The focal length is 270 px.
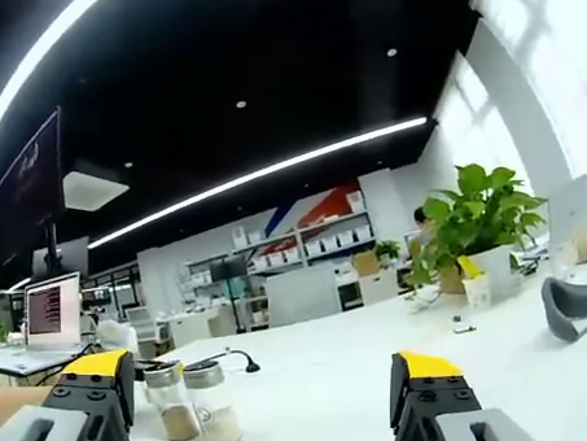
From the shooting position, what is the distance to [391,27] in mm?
1958

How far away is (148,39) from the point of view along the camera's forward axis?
4.712 feet

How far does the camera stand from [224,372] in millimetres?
637

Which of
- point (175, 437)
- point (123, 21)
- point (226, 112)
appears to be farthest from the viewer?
point (226, 112)

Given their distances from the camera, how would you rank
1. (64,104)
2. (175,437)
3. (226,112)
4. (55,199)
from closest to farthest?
(175,437)
(55,199)
(64,104)
(226,112)

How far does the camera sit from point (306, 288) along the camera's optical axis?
1.611 metres

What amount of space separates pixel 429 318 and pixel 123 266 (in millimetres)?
6725

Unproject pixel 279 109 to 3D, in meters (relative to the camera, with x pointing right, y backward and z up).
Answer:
(-0.139, -2.891, 1.244)

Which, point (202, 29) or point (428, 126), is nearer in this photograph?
point (202, 29)

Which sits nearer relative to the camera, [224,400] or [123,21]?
[224,400]

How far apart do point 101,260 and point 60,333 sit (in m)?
6.063

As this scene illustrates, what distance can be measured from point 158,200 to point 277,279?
323.7cm

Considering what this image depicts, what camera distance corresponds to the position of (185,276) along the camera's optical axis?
5695mm

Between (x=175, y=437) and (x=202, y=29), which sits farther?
(x=202, y=29)

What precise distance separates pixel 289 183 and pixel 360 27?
3.558m

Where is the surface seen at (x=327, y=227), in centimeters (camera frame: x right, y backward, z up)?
(67.6, -545.4, -13.9)

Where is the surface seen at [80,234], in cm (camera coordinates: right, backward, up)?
(-406.5, -410.0, -22.0)

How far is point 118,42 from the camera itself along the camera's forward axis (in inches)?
52.19

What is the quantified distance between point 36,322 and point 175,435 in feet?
2.499

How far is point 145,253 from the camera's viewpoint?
5951 millimetres

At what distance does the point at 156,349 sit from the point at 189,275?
2430 millimetres

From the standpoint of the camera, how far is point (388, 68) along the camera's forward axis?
254.9 centimetres

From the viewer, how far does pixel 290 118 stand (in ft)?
10.265
